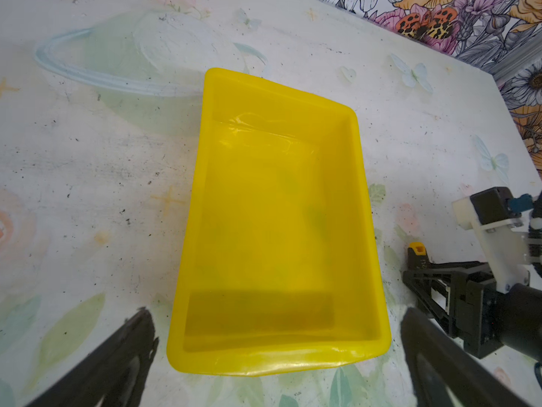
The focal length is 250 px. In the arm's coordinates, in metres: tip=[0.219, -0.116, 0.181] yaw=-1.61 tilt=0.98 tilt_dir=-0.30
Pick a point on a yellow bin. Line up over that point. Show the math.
Yellow bin: pixel (279, 218)
Where the gripper would land: (212, 322)
Offset right in the image ≈ 0.065 m
Offset up in the image ≈ 0.102 m
Image right, in the arm's axes = (cos(yaw), sin(yaw)) = (cos(-1.61), sin(-1.61)) = (-0.039, -0.999)
Image up, in the arm's axes = (-sin(yaw), cos(yaw)) = (0.999, -0.039)
Move = offset right × image right + offset up × image up = 0.065 × (-0.039, -0.999) + 0.102 × (0.999, -0.039) = (0.099, -0.069) m
New position = tip + move = (0.219, -0.116) + (0.099, -0.069) = (0.318, -0.185) m
Distance to move = √(0.099² + (-0.069)²) = 0.121 m
Already lined up (within 0.02 m)? 0.121 ≥ 0.02, so no
